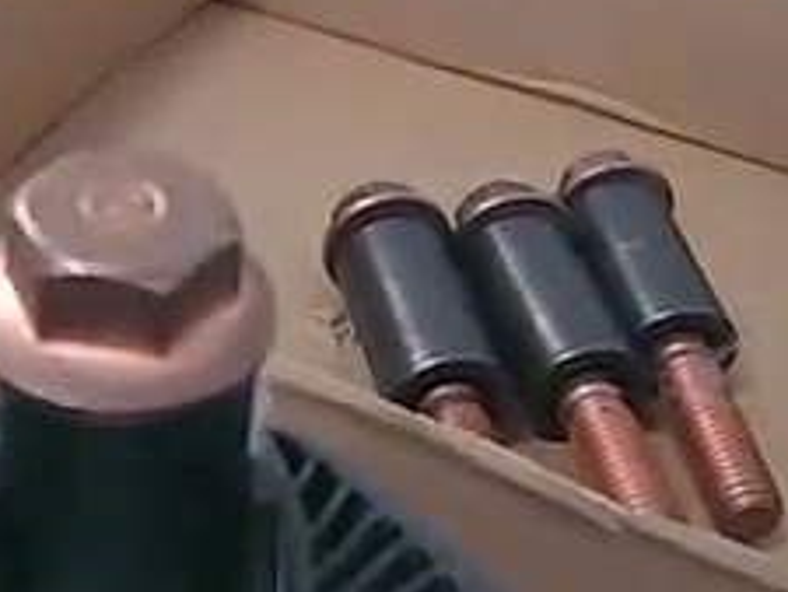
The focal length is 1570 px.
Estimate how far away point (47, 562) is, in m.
0.118
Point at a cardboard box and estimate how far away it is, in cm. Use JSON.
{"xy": [288, 15], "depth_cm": 42.4}
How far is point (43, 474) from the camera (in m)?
0.114
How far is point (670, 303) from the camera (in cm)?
30.6
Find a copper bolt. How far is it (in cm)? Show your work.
Pixel: (723, 453)
Edge pixels: (669, 340), (760, 537)
Apparent span = sqrt((760 - 669)**2 + (537 - 340)**2) = 217 px
Physical span ~ 4.1 cm
Depth = focal length * physical span / apparent span = 1570 * 4.1 / 217 = 29.7 cm
